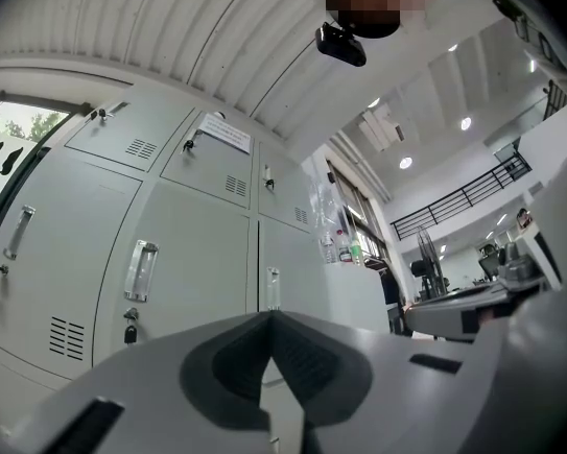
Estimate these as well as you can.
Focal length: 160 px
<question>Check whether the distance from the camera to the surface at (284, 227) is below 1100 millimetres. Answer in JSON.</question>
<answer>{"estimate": true}</answer>
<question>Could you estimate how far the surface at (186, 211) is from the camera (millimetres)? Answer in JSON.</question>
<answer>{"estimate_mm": 322}</answer>
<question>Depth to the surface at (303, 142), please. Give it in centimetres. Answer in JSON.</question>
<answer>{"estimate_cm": 157.2}</answer>
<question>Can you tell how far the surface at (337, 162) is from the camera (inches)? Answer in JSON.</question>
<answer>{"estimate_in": 184.3}</answer>
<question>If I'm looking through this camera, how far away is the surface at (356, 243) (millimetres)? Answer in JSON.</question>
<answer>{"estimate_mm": 954}</answer>
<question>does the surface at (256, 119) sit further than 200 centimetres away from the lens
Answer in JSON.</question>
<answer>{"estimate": false}</answer>
